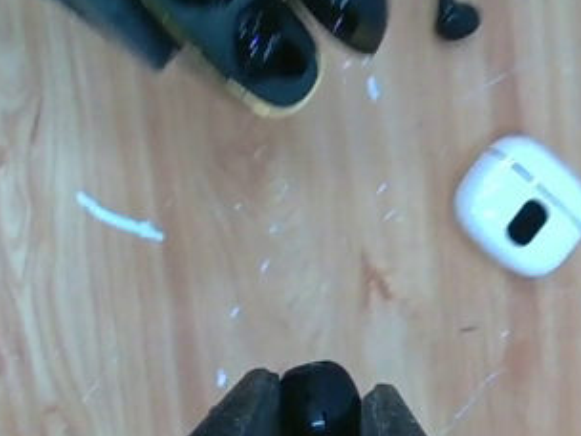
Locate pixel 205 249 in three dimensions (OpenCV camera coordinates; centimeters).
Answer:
(-3.1, 1.2, 31.1)

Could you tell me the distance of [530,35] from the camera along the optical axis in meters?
0.33

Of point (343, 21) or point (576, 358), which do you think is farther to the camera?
point (576, 358)

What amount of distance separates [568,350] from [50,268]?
214mm

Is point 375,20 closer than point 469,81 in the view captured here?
Yes

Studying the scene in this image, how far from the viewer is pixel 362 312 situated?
1.066 feet

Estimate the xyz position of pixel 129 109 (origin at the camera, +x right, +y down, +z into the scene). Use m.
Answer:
(-0.057, -0.038, 0.301)

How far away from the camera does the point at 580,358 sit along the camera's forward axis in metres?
0.34

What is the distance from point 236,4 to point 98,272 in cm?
15.6

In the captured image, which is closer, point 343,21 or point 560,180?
point 343,21

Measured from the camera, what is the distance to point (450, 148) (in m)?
0.33

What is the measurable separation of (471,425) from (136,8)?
23.5 cm

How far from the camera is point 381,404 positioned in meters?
0.12

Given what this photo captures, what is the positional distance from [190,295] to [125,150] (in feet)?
0.19

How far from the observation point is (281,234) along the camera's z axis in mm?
316

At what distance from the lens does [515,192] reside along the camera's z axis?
0.31 meters

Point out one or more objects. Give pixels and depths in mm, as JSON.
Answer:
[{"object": "case", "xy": [216, 0], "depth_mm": 173}]

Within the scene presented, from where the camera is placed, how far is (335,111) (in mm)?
316
